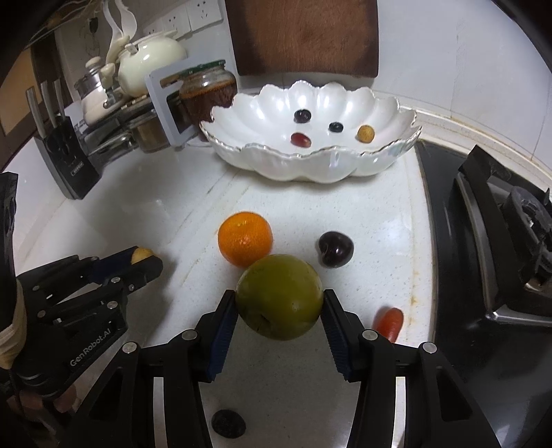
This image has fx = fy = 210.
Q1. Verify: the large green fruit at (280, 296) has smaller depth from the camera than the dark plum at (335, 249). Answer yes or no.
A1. yes

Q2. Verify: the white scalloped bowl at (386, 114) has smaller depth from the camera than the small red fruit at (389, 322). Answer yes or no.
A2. no

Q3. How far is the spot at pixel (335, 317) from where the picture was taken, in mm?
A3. around 91 mm

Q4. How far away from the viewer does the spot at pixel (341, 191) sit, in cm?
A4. around 22.2 cm

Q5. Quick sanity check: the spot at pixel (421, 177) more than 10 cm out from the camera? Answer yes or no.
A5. yes

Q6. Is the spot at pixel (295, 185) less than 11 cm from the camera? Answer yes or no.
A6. no

